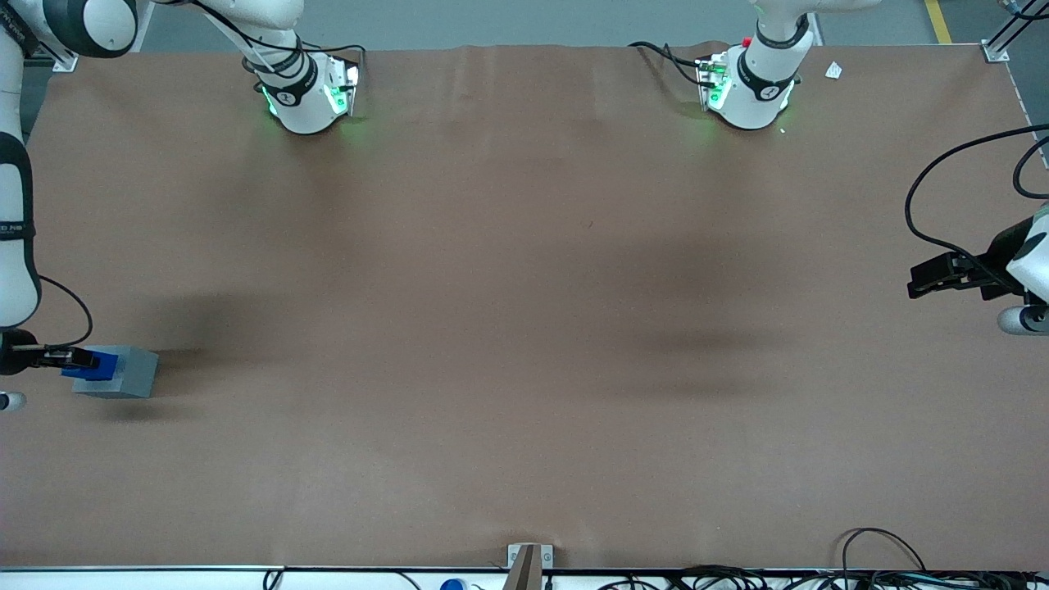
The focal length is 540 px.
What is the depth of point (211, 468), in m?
1.028
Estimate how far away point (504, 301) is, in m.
1.140
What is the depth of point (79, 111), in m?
1.335
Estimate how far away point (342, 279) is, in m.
1.167
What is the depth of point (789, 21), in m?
0.994
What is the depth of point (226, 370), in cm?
109.7
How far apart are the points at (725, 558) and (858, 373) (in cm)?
44.9
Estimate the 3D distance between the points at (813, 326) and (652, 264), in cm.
34.6
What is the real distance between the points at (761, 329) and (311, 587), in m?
0.988
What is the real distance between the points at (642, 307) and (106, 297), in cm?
114.1
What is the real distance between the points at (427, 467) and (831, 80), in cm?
130.3
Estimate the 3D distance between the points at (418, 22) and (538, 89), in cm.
148.4
